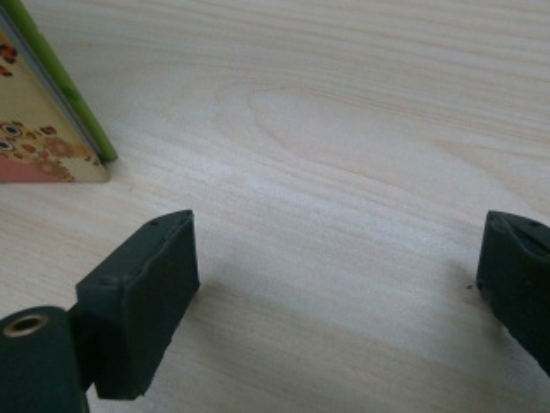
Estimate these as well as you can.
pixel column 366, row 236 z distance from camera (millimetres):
112
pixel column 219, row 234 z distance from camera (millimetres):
117
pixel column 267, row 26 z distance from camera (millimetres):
164
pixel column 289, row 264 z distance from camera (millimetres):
110
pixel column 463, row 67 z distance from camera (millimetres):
142
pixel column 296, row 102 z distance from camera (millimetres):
141
